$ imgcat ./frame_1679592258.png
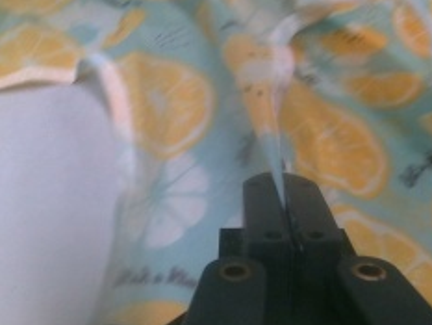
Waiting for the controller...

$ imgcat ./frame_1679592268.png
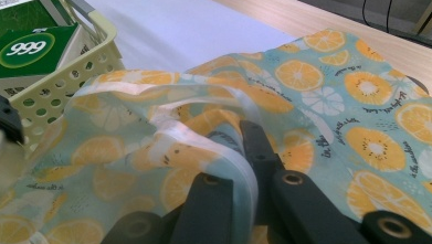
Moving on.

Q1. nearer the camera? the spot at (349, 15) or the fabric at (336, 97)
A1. fabric at (336, 97)

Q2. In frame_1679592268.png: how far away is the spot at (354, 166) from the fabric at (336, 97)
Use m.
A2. 0.078

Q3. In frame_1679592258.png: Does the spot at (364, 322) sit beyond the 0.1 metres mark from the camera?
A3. no

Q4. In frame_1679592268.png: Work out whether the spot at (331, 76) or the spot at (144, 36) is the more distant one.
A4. spot at (144, 36)

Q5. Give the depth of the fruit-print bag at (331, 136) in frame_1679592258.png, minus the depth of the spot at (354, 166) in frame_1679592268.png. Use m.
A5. -0.061

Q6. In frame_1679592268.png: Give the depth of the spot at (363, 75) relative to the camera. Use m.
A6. 0.262

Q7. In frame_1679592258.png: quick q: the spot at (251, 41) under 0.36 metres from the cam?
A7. yes

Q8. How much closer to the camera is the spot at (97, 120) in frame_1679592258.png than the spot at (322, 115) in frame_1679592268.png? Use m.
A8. 0.058

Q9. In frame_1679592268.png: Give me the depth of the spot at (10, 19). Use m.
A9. 0.271

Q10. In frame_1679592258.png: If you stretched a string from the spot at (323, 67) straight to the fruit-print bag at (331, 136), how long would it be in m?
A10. 0.036

